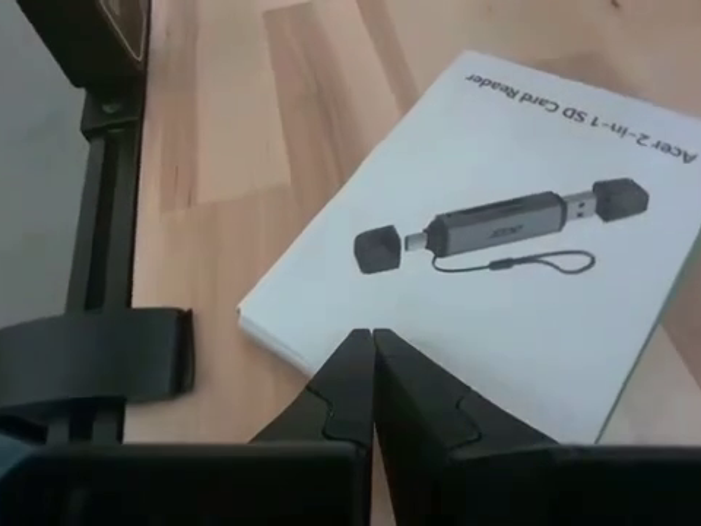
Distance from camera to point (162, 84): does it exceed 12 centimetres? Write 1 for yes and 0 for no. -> 1
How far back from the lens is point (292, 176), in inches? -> 6.3 inches
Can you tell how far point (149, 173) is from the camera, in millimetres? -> 167 millimetres
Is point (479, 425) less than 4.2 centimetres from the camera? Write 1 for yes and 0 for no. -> 0
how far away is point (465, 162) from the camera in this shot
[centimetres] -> 13.8 centimetres
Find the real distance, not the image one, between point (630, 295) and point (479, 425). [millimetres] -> 69 millimetres
